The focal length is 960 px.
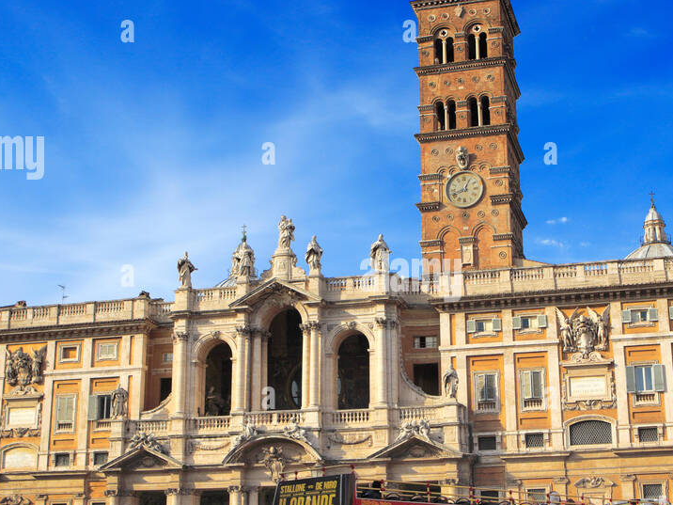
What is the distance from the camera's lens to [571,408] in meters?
46.6

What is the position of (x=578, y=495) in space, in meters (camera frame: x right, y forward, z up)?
(11.67, 45.05, -11.69)

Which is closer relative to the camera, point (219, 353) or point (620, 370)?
point (620, 370)

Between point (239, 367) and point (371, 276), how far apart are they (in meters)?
8.39

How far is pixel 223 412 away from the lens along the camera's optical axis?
53933mm

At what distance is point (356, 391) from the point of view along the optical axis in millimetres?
52071

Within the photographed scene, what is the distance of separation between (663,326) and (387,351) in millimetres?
13854

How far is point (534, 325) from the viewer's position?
48501 millimetres

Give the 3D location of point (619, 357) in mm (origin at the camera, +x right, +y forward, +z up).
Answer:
(14093, 46705, -5210)

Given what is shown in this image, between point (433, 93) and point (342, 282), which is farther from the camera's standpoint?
point (433, 93)

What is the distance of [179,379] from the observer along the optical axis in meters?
50.5

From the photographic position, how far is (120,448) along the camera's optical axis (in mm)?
49445

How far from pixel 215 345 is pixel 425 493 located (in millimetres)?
32923

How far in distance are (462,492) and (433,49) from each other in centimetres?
3080

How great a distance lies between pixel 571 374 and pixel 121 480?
23394 mm

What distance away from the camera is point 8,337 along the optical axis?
5577cm

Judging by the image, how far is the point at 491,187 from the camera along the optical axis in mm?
58373

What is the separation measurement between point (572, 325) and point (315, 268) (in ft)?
45.4

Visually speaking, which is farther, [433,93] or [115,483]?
[433,93]

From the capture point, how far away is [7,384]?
5514cm

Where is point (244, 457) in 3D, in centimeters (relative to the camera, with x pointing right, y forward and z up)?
(-454, 4758, -1017)
